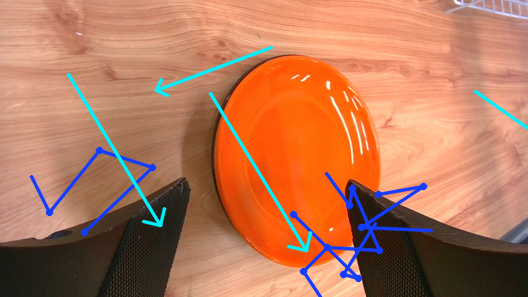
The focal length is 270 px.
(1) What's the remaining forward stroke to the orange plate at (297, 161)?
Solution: Approx. 4.8 centimeters
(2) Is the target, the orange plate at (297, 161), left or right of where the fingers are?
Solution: Right
